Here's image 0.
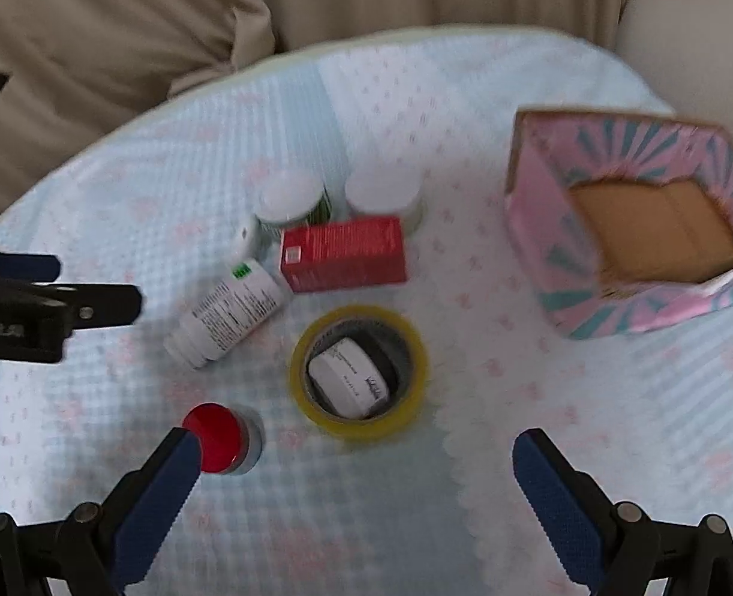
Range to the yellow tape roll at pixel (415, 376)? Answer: ~23.5 cm
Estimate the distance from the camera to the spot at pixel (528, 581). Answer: ~17.5 cm
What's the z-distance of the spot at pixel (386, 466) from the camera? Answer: ~23.6 cm
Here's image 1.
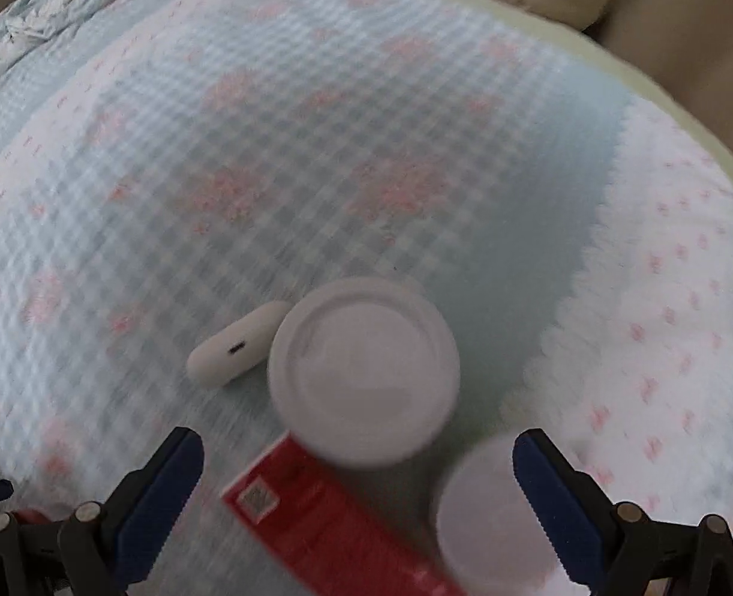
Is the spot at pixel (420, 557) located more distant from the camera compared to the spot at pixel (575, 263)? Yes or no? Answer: no
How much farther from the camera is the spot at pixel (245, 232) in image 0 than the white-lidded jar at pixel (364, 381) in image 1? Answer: 20.6 cm
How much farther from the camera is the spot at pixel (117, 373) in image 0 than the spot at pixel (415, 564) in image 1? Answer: 19.1 cm
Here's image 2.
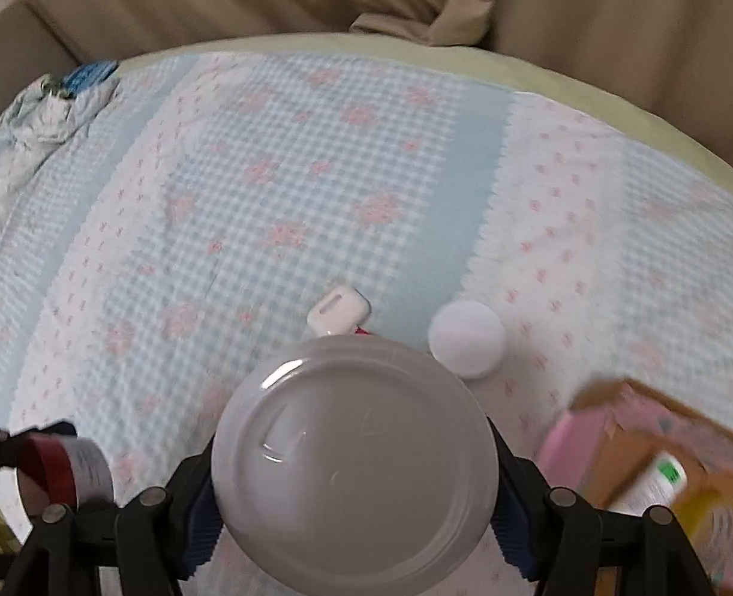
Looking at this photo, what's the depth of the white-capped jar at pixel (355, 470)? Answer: ~7.1 cm
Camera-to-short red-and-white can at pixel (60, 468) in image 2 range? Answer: ~10.9 cm
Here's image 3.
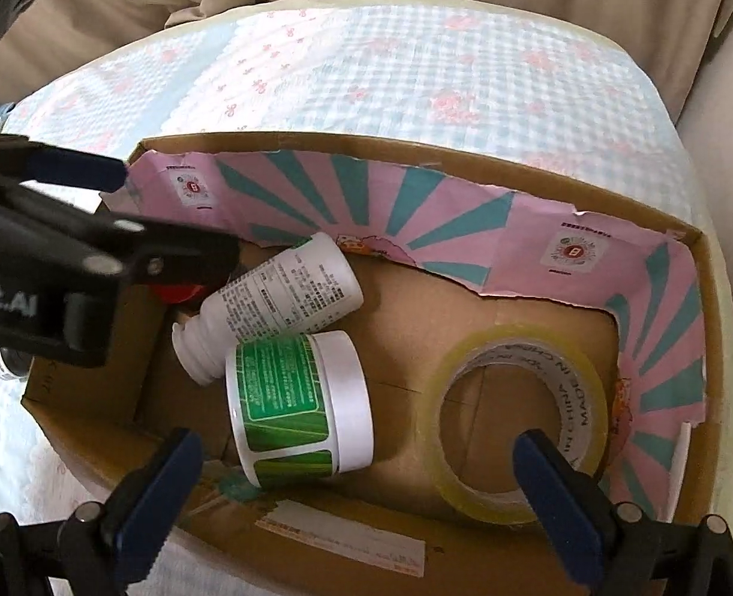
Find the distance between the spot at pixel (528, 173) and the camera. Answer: ~13.1 cm
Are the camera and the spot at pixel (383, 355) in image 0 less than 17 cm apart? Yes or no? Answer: no
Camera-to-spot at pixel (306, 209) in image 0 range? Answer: ~30.3 cm
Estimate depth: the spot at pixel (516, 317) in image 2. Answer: ~33.3 cm
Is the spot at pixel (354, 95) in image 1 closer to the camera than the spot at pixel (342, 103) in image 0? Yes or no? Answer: yes
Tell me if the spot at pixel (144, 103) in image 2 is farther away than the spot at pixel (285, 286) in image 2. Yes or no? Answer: yes
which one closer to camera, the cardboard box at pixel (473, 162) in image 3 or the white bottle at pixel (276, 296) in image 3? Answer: the cardboard box
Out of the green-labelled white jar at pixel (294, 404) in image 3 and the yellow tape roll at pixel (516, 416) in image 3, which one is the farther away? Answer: the yellow tape roll
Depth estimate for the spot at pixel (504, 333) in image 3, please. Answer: ~15.7 cm
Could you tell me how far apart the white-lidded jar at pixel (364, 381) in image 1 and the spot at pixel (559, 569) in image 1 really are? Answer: ~14.8 cm
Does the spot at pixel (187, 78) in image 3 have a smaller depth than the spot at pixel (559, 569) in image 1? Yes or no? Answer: no
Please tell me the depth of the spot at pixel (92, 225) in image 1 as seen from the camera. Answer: ~19.6 cm
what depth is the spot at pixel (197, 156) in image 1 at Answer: ~21.3 cm
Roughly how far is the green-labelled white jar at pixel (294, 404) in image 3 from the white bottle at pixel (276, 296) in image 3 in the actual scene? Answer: ~6.4 cm
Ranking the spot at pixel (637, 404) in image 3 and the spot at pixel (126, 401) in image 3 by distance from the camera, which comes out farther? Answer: the spot at pixel (126, 401) in image 3
